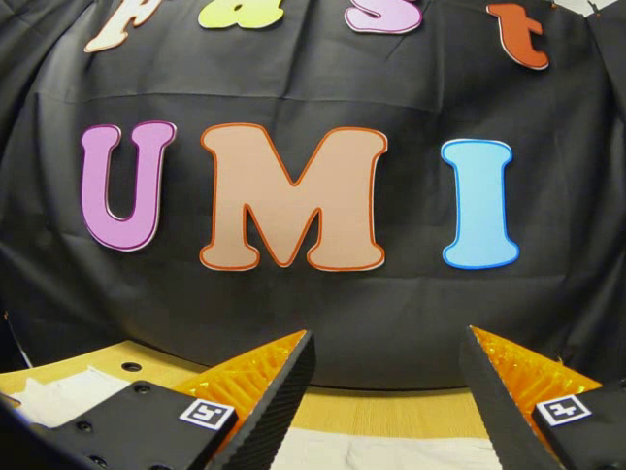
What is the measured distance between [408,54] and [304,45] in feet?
0.760

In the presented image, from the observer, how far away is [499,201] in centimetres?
53.4

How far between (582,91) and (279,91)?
0.793m

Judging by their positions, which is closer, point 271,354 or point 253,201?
point 271,354

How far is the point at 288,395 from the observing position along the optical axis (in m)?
0.116

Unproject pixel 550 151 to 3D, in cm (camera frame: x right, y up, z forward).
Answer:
(53.0, 20.8, 52.3)

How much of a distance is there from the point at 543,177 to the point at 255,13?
32.09 inches

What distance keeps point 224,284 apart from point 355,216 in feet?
1.008

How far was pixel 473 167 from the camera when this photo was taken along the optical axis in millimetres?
535

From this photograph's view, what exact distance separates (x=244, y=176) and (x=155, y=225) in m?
0.232

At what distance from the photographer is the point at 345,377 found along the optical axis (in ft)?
1.942

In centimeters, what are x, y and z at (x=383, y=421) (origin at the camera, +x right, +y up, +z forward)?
(10.9, -42.8, 50.3)

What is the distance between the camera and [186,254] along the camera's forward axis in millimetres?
606

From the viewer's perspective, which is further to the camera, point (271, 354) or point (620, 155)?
point (620, 155)

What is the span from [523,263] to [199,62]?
0.865 metres

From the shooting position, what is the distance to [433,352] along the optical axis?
556mm

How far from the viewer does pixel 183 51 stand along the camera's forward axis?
1.843 feet

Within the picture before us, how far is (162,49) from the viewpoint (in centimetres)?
56.1

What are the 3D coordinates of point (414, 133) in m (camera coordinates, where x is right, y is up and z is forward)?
(0.191, 0.221, 0.542)

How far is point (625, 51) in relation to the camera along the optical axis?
392mm
